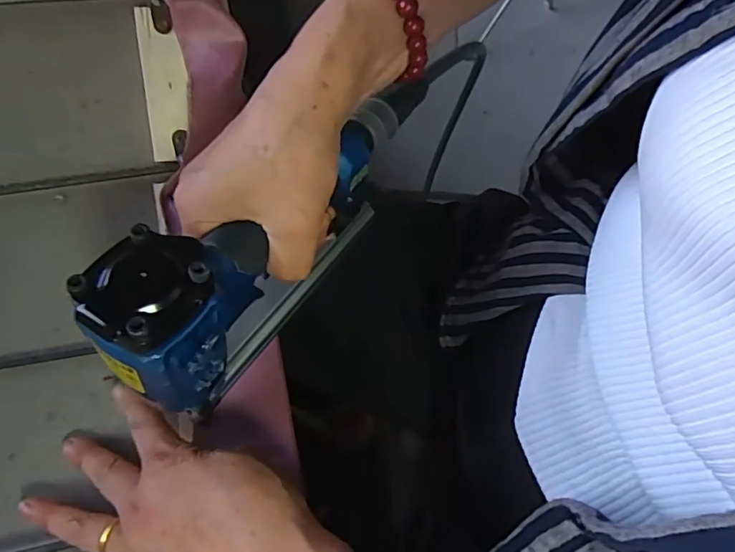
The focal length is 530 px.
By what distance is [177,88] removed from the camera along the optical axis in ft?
1.157

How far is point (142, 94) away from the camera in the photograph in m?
0.351

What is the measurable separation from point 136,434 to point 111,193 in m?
0.169

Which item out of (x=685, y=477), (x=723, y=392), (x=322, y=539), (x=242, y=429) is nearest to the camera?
(x=723, y=392)

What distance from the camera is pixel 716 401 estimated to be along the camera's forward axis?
0.500 ft

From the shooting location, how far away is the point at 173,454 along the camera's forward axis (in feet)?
0.833

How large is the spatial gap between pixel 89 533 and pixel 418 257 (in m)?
0.292

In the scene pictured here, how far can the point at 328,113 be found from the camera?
0.235 m

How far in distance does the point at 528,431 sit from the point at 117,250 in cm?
20.6

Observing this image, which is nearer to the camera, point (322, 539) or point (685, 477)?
point (685, 477)

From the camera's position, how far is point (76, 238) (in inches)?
14.06

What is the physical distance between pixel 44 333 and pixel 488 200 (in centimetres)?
33.8

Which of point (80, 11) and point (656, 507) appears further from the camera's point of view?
point (80, 11)

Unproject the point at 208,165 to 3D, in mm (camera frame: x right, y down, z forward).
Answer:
(-72, -50, 238)

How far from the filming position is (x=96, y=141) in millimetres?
354

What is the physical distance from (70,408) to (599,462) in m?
0.291

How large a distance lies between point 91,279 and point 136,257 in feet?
0.060

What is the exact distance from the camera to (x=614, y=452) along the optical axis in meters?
0.226

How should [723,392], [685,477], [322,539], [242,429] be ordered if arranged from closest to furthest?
[723,392], [685,477], [322,539], [242,429]

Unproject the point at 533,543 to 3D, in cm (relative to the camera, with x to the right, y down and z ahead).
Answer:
(7.5, 12.1, 23.9)

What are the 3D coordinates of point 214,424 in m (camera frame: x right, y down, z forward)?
(-0.091, 0.088, 0.314)

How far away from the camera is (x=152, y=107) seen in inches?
13.91

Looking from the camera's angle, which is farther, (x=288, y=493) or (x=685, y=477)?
(x=288, y=493)
